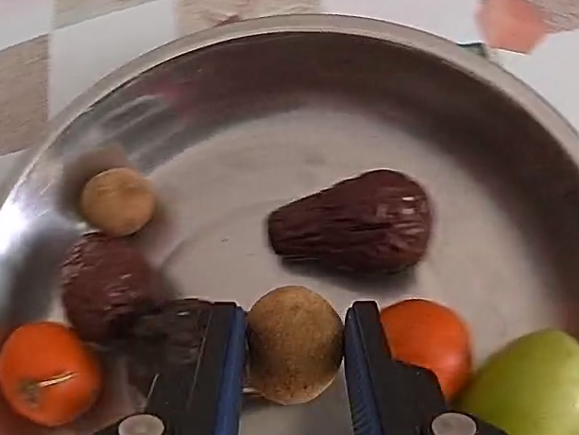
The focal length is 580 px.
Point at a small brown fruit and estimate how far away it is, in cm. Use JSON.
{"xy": [119, 200], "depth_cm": 20.4}
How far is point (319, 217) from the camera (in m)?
0.185
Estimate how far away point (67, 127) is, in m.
0.208
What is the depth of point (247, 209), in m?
0.217
